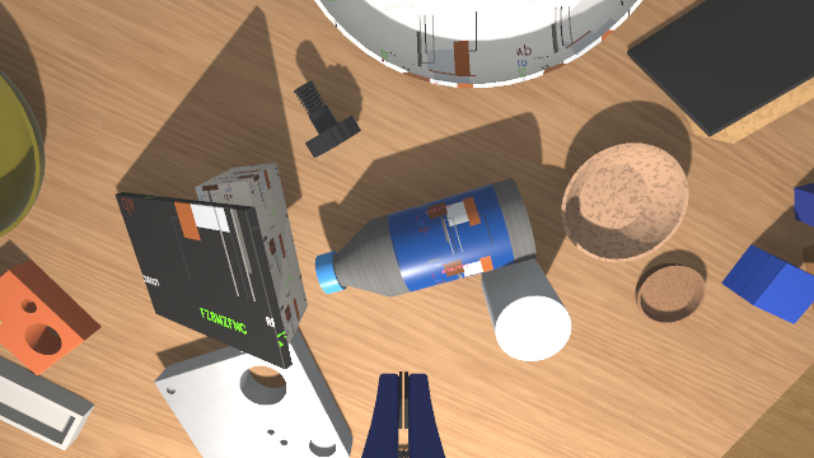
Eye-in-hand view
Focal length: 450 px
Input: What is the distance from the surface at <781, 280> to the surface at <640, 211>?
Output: about 0.11 m
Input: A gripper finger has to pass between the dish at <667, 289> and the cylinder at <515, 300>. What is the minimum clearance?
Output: about 0.07 m
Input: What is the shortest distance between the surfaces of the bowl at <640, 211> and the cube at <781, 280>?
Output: about 0.08 m
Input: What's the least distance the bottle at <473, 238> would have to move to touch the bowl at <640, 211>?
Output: about 0.03 m
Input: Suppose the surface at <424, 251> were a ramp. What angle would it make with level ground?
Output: about 14 degrees
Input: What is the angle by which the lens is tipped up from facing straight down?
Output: about 19 degrees
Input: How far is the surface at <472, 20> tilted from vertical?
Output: about 90 degrees
